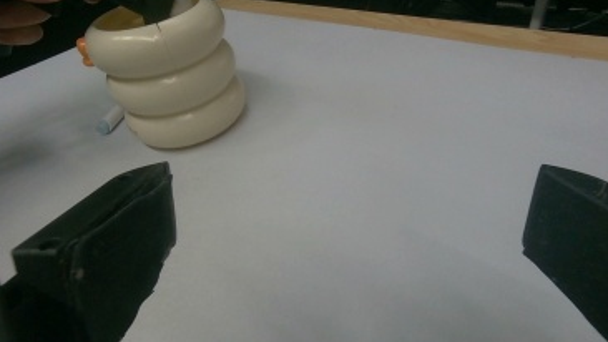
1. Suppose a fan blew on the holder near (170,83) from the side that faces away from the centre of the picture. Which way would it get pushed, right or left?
right
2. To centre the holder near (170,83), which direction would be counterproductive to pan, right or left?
right
